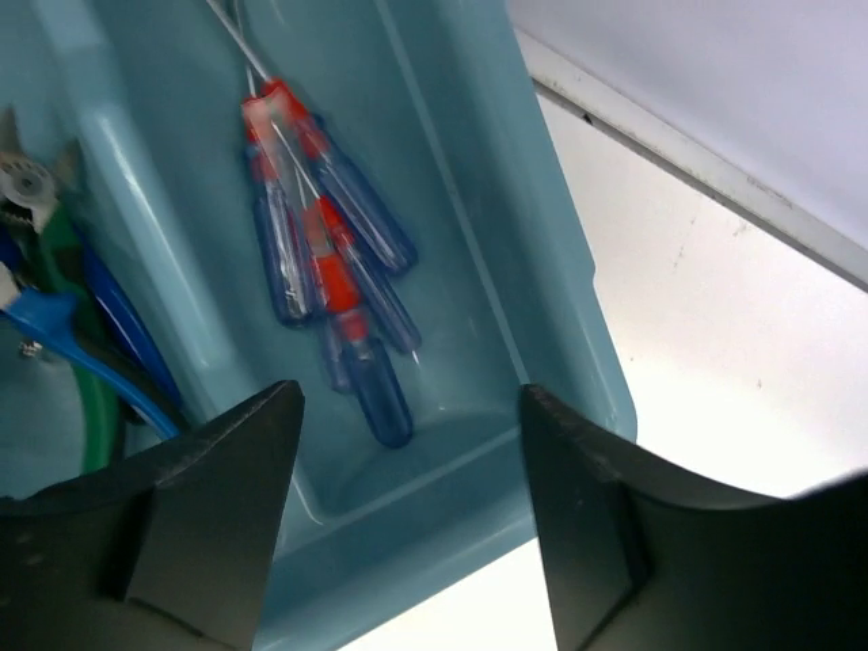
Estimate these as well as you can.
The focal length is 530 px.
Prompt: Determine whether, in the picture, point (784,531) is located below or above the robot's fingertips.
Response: below

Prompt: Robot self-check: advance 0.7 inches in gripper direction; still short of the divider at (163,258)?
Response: yes

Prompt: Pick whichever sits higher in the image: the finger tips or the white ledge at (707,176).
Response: the white ledge at (707,176)

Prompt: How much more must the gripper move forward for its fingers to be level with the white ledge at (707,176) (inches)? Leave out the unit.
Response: 7.7

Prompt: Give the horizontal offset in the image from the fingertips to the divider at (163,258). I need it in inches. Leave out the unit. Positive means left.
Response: 3.2

